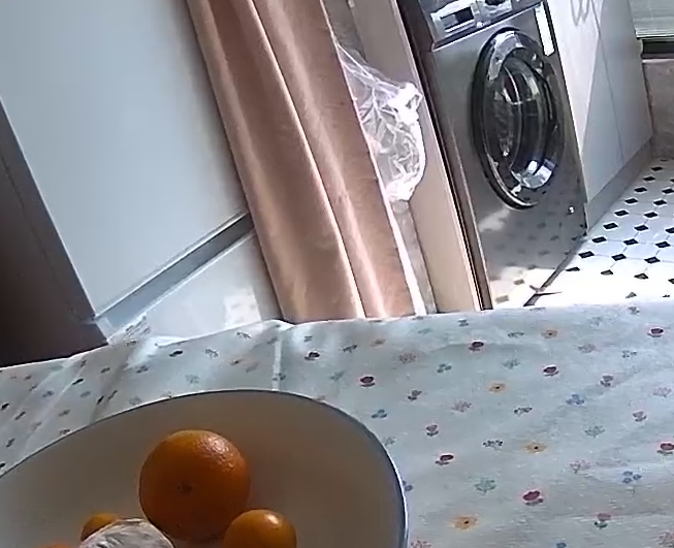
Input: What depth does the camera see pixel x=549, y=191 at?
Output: 192.8 cm
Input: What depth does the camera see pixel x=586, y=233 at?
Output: 216.9 cm
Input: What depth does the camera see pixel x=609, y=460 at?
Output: 27.3 cm
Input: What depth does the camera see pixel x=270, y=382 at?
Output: 39.9 cm
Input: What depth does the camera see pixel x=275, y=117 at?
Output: 118.5 cm
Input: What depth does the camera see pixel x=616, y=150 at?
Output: 230.4 cm
